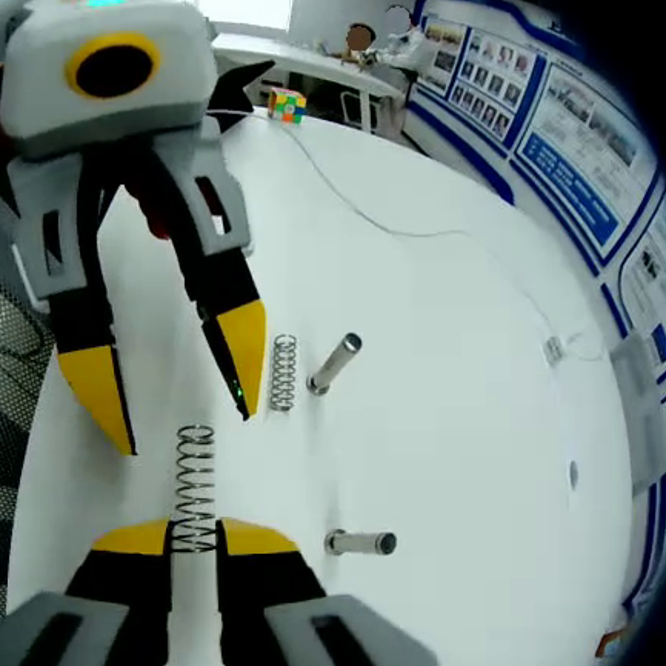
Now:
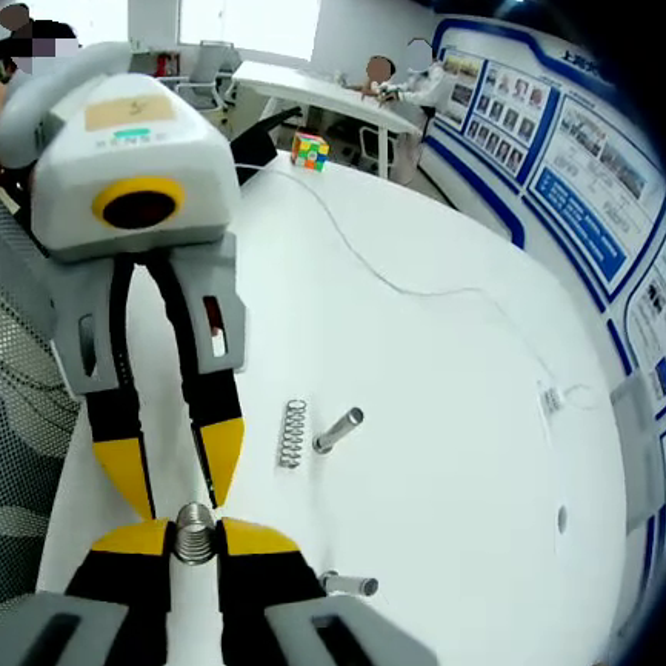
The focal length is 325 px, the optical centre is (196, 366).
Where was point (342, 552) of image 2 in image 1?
[347, 507]
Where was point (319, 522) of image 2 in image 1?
[320, 469]
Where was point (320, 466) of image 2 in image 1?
[316, 409]
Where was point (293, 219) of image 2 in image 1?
[272, 166]
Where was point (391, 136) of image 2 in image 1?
[373, 100]
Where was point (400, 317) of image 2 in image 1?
[391, 257]
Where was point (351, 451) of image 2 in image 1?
[350, 390]
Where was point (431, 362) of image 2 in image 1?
[427, 301]
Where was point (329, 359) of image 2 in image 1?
[319, 295]
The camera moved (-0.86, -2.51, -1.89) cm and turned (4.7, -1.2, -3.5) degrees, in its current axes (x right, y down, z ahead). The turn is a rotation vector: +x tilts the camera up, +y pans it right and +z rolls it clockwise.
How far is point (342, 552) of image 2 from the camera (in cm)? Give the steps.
In image 1: (347, 507)
Lens distortion: too large to triangulate
Estimated depth ≈ 18.9 cm
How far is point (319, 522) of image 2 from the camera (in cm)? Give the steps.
In image 1: (320, 469)
Lens distortion: too large to triangulate
Estimated depth ≈ 20.1 cm
